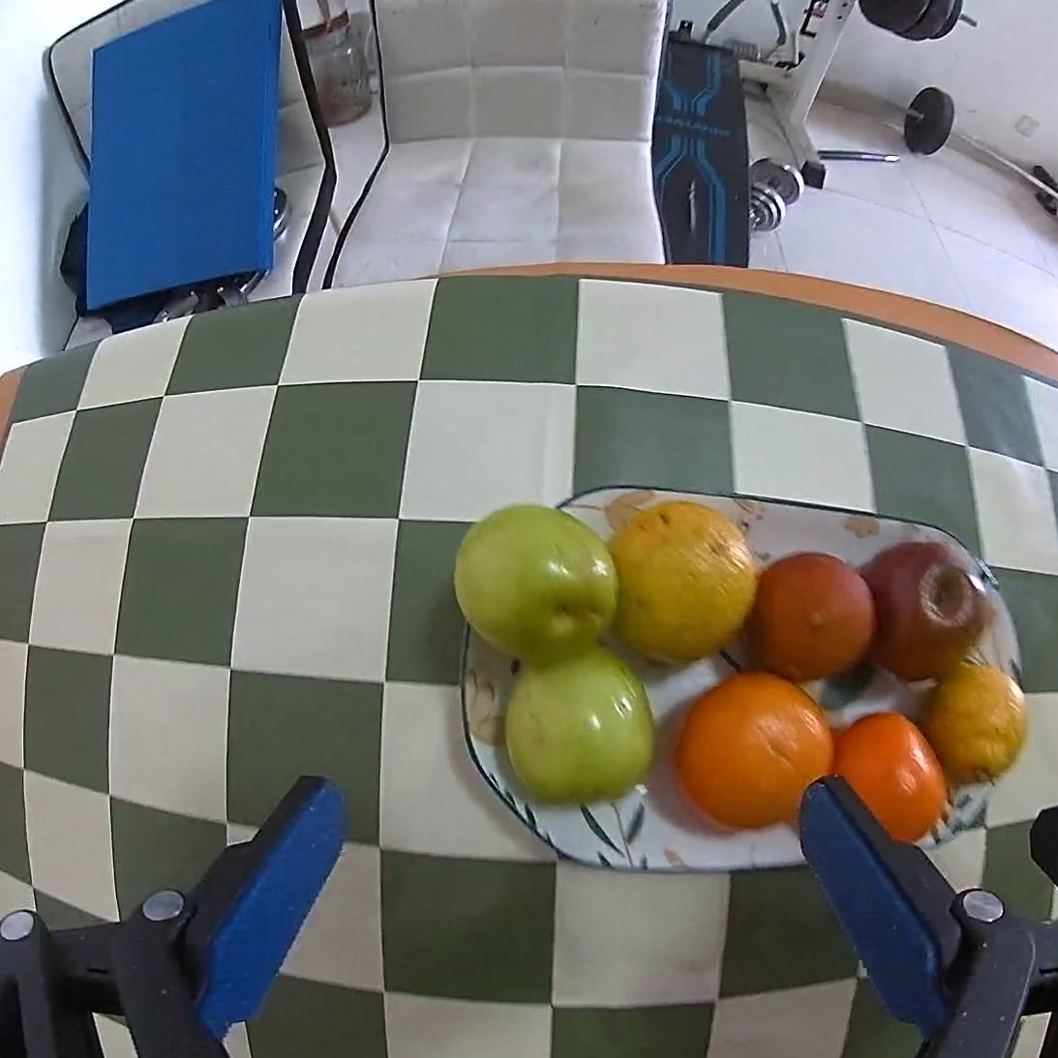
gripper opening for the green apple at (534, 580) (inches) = 2.2
